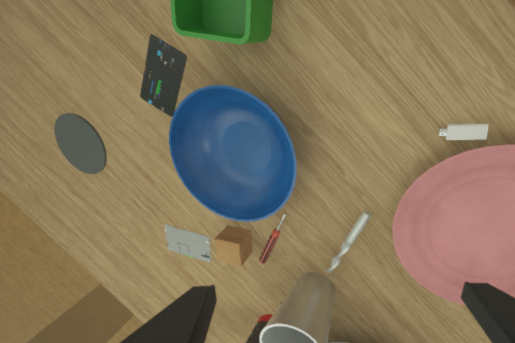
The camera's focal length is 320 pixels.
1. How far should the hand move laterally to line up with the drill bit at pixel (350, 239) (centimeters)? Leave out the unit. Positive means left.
-6.0
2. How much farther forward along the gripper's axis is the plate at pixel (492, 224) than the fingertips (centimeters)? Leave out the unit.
21.7
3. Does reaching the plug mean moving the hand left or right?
right
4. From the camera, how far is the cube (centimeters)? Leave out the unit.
45.1
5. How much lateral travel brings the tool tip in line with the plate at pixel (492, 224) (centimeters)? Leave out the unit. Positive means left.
-20.2
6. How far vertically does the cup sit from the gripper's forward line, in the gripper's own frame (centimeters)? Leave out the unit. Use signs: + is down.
21.0
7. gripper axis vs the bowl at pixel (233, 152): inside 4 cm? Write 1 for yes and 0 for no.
0
